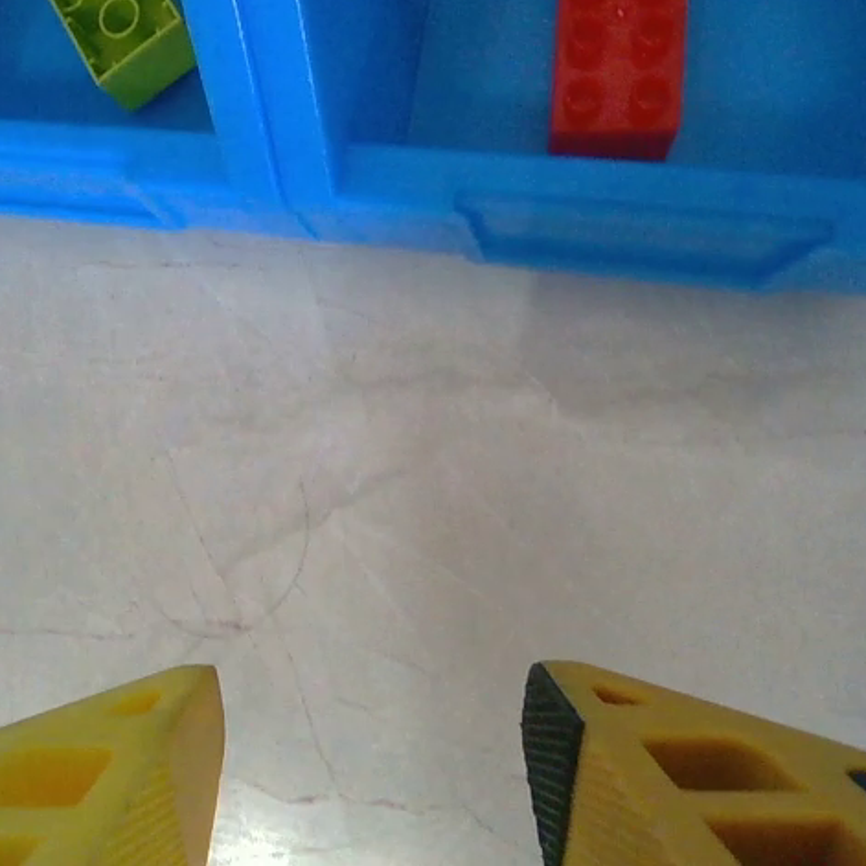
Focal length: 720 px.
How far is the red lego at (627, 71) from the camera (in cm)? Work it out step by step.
Actual size: about 3.1 cm
Endpoints: (555, 68), (682, 74)
Size in the image = sqrt((682 - 555)^2 + (74 - 68)^2) = 127 px
Distance = focal length * actual size / size in the image = 720 * 3.1 / 127 = 17.6 cm
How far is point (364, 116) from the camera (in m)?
0.172
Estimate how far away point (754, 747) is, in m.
0.067
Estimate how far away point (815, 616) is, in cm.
18.5
